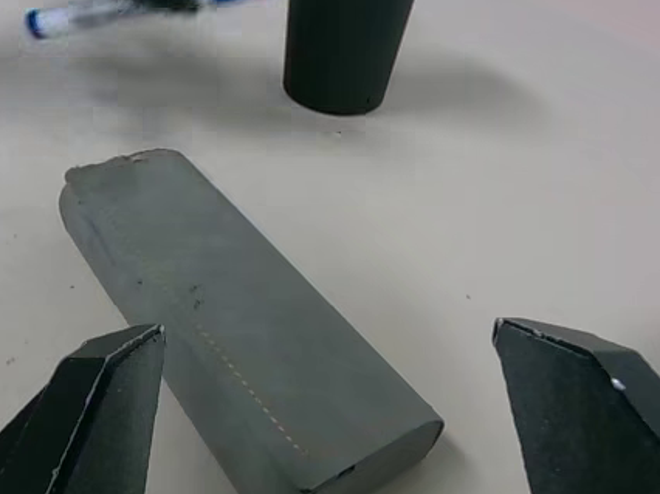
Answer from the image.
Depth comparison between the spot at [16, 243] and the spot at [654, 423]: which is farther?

The spot at [16, 243]

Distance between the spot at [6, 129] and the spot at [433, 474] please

0.245m

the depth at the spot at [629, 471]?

0.071m

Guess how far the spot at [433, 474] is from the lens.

0.183m

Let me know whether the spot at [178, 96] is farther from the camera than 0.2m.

Yep

